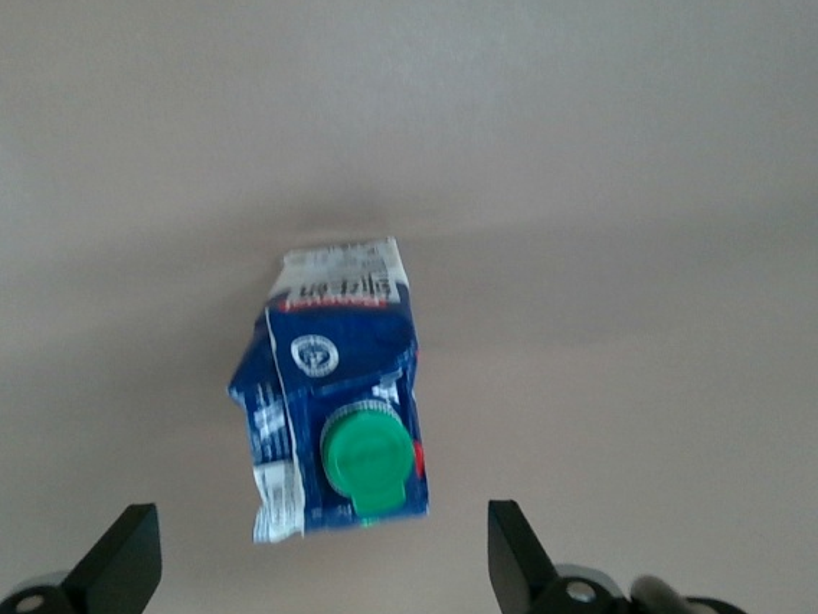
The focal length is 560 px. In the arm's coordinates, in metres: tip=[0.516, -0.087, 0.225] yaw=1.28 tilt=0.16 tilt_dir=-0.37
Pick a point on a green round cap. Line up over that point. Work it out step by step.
Green round cap: pixel (367, 450)
Where the gripper would land: (329, 458)
Gap right in the image ≈ 0.013 m
Gap up in the image ≈ 0.002 m
Image right, in the arm's axes = (cos(yaw), sin(yaw)) = (cos(1.28), sin(1.28)) = (0.287, 0.958)
Image up, in the arm's axes = (-sin(yaw), cos(yaw)) = (-0.958, 0.287)
Move = gap right × image right + gap up × image up = 0.013 × (0.287, 0.958) + 0.002 × (-0.958, 0.287) = (0.002, 0.013) m
Goal = tip + move = (0.516, -0.087) + (0.002, 0.013) = (0.518, -0.074) m
Length of the move = √(0.002² + 0.013²) = 0.013 m
Lined up already (within 0.02 m)? 0.013 < 0.02, so yes
